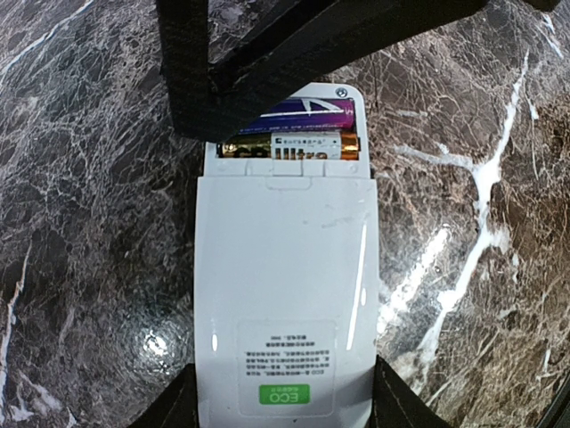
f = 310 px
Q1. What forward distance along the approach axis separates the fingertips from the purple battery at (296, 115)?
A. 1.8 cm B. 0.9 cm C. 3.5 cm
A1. C. 3.5 cm

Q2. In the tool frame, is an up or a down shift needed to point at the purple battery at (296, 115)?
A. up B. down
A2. A. up

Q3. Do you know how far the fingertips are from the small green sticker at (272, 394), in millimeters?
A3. 14 mm

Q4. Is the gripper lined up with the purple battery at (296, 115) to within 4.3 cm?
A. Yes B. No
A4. B. No

